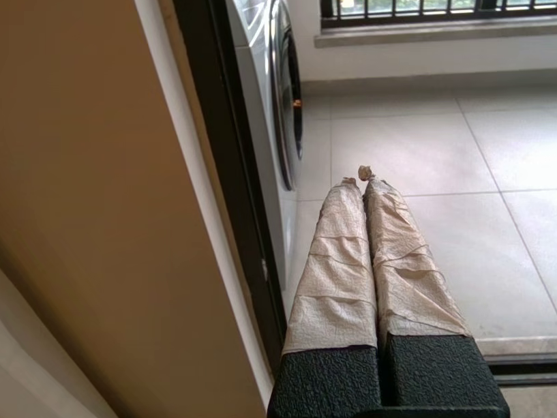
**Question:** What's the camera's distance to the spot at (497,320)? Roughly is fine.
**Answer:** 1103 millimetres.

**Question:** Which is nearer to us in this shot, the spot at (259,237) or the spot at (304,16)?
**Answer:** The spot at (259,237).

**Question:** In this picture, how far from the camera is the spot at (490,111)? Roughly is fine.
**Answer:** 1823 millimetres.

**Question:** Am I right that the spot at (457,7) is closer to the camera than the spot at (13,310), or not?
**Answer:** Nope.

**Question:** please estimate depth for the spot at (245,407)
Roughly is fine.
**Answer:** 874 millimetres.

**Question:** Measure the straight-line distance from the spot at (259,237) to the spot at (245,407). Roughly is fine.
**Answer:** 398 millimetres.

